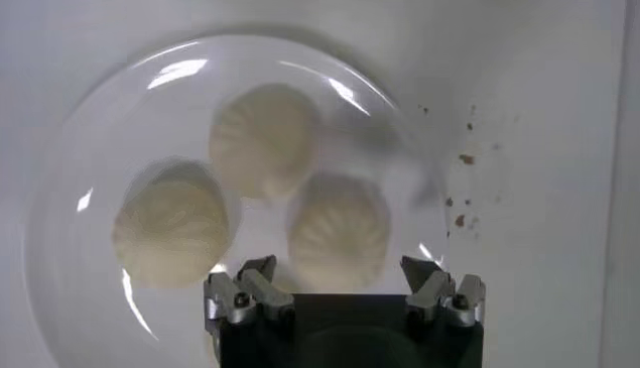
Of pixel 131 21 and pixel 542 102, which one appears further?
pixel 542 102

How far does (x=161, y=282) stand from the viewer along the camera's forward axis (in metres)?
0.252

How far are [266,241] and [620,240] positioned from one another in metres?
0.329

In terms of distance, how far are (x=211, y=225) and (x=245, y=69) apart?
12.3 centimetres

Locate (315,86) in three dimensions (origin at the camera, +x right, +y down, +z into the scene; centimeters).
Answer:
(-0.3, -7.8, 26.3)

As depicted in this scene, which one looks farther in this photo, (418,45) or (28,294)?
(418,45)

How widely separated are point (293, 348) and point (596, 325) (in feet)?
1.110

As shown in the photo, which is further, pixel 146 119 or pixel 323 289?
pixel 323 289

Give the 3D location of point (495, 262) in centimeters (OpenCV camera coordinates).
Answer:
(16.2, 7.2, 30.0)

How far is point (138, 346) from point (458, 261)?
0.276 meters

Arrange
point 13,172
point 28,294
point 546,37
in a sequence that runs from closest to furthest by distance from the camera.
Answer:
point 28,294 → point 13,172 → point 546,37

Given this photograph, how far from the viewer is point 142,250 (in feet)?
0.808

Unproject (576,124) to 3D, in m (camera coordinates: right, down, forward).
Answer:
(0.242, -0.056, 0.306)

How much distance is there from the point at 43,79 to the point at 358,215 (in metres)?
0.272

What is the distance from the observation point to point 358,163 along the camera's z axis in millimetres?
278

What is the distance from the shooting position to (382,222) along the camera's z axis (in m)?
0.282

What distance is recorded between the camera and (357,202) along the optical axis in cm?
28.0

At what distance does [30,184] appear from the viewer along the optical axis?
25.9 centimetres

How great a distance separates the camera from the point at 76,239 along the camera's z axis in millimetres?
248

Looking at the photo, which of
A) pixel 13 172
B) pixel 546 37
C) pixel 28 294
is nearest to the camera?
pixel 28 294

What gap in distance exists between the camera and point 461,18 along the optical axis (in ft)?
0.964

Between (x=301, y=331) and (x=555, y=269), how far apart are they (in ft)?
0.938

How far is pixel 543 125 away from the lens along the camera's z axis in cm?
30.3
